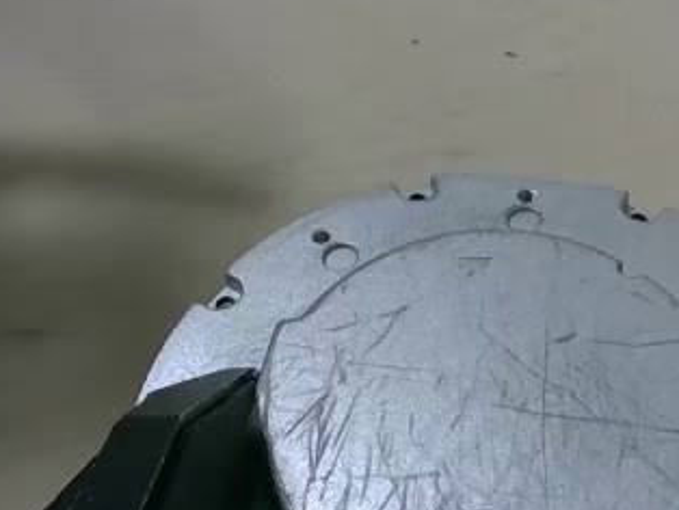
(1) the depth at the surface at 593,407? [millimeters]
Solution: Depth: 93 millimeters.
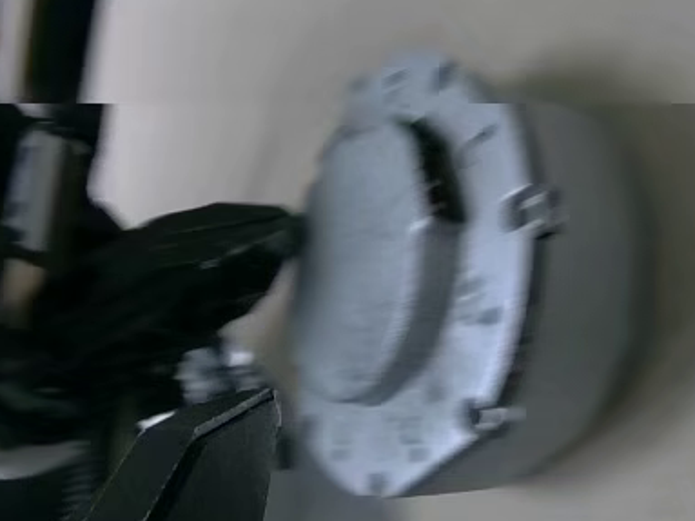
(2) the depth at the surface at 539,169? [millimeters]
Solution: Depth: 112 millimeters.
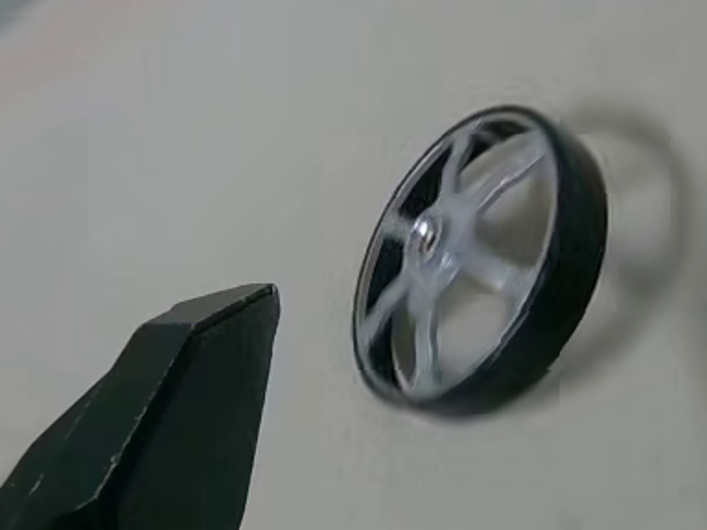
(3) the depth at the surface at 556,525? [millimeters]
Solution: Depth: 156 millimeters.
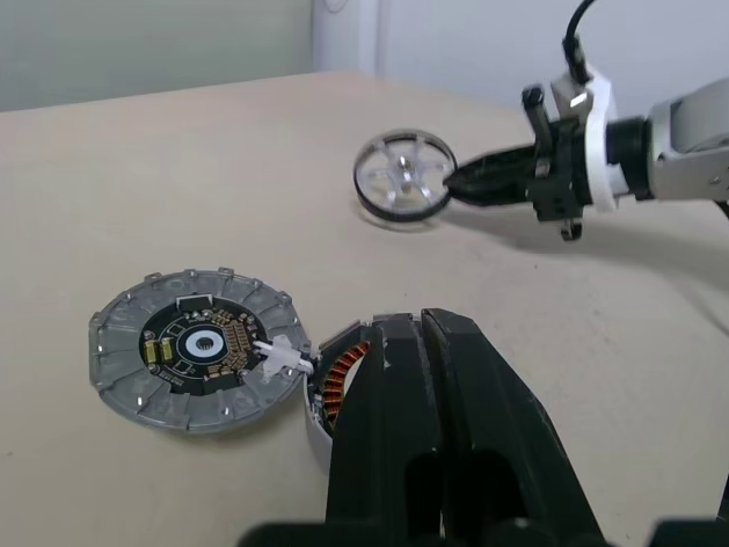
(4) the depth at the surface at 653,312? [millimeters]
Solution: Depth: 290 millimeters.
